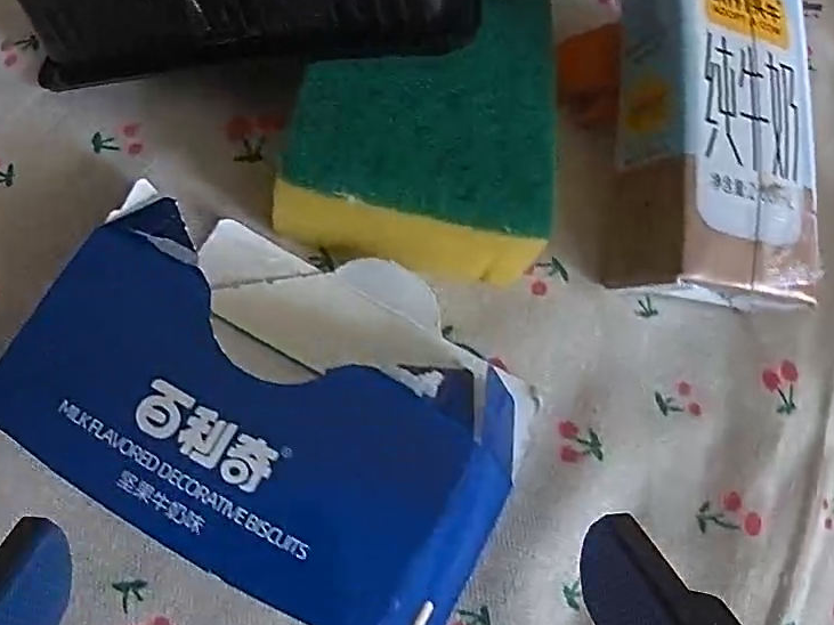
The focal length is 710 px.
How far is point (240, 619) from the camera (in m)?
0.13
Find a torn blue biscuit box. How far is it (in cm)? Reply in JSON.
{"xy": [282, 419], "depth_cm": 13.0}
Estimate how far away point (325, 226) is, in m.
0.15
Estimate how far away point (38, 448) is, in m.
0.12
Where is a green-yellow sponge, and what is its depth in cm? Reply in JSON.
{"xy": [422, 161], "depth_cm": 14.3}
